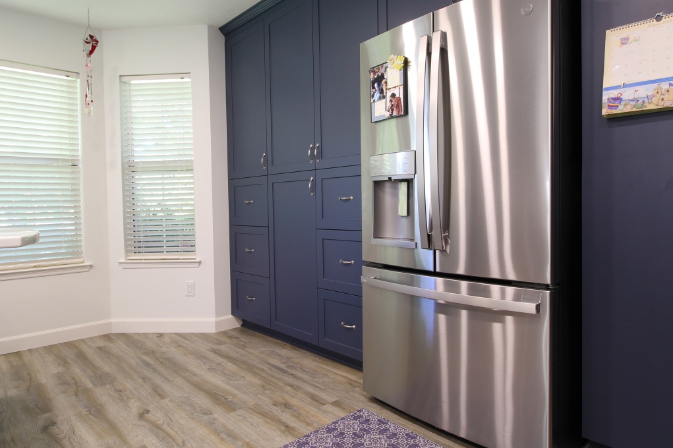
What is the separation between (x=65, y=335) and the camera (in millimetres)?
3269

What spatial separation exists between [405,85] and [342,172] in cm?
78

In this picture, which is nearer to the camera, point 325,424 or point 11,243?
point 11,243

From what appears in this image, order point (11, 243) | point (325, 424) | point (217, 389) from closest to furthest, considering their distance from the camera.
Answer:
1. point (11, 243)
2. point (325, 424)
3. point (217, 389)

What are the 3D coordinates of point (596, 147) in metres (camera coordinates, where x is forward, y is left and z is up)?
(1.55, -0.93, 0.28)

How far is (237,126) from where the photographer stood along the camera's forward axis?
344cm

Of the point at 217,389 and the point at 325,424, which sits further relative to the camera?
the point at 217,389

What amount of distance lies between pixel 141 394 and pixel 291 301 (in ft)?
3.51

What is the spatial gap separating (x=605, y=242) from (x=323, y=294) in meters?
1.61

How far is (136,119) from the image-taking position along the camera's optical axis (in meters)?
3.47

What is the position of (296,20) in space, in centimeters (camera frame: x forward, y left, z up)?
(284, 26, 135)

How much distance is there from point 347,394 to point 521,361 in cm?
101

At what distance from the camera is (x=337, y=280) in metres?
2.61

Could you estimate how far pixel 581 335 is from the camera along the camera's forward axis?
5.39 feet

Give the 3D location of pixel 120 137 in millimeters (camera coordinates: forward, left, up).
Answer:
(3449, 1740, 698)

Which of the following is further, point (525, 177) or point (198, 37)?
point (198, 37)

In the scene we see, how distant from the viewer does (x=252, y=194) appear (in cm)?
330

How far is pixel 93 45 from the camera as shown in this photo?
3103 millimetres

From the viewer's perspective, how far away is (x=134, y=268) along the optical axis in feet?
11.4

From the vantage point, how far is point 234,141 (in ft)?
11.4

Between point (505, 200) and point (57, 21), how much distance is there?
3.54 metres

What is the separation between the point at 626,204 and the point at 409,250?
0.80 metres

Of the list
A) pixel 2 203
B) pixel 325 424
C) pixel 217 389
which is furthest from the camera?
pixel 2 203
